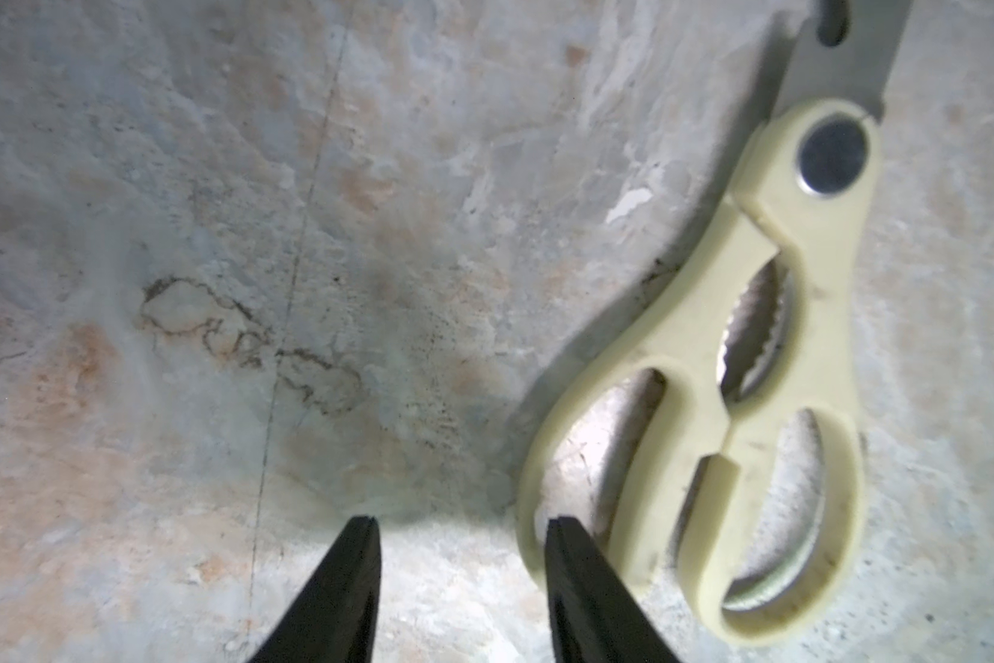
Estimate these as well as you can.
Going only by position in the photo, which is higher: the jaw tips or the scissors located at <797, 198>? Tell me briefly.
In the photo, the scissors located at <797, 198> appears higher than the jaw tips.

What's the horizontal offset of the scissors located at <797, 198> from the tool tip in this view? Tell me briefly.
Best guess: 2.8 inches to the right.

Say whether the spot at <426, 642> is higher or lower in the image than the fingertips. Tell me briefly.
In the image, the spot at <426, 642> appears lower than the fingertips.

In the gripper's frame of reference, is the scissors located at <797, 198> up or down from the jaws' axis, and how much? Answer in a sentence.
The scissors located at <797, 198> are 2.7 inches up.

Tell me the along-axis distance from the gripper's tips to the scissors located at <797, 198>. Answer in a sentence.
I'd say 1.0 inches.

